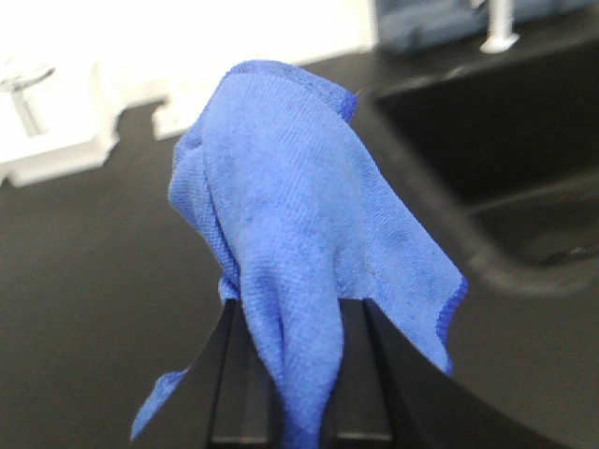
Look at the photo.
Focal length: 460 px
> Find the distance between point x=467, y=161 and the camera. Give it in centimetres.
Approximately 78 cm.
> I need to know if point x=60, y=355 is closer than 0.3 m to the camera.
No.
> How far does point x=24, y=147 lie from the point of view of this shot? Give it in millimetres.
Approximately 625 mm.
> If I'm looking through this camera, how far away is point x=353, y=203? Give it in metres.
Approximately 0.13 m.
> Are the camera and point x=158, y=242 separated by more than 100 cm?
No.
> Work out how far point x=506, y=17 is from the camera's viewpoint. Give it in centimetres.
Approximately 75 cm.
